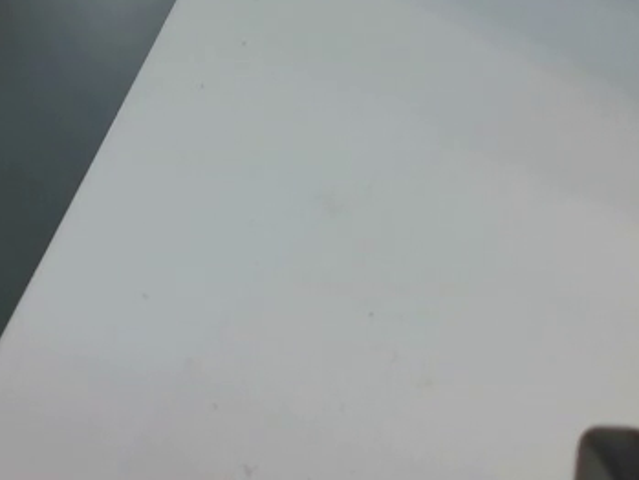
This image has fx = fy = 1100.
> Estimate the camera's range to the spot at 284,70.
About 46.7 centimeters.
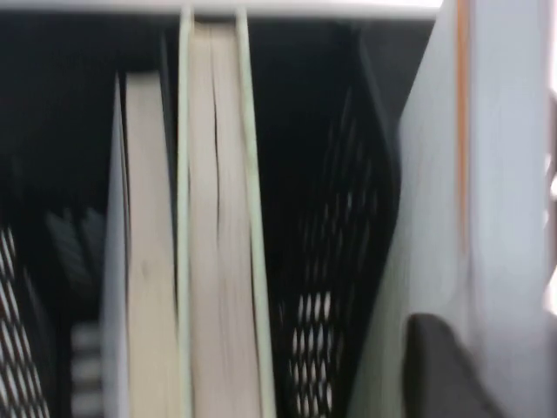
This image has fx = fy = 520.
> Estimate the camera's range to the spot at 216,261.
About 15.4 centimeters.
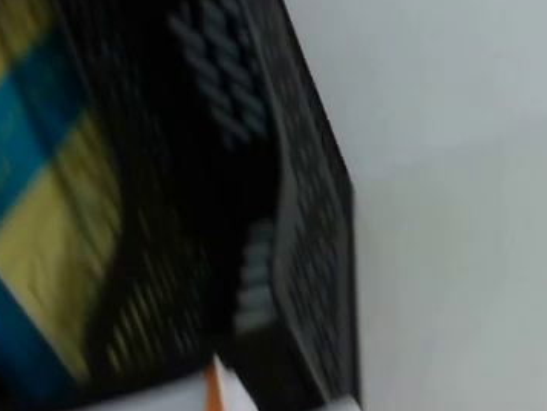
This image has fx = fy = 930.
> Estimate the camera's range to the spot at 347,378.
About 43.4 centimeters.
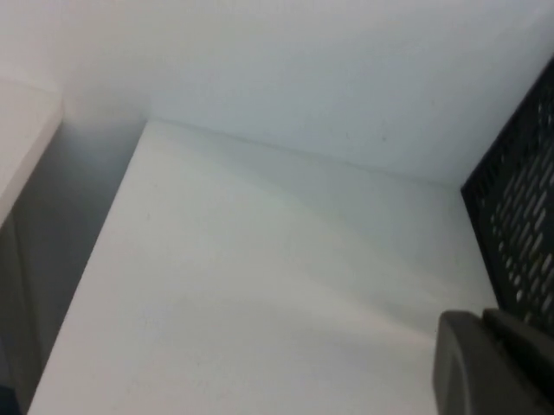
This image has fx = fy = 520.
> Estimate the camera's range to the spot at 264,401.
About 39.5 centimeters.
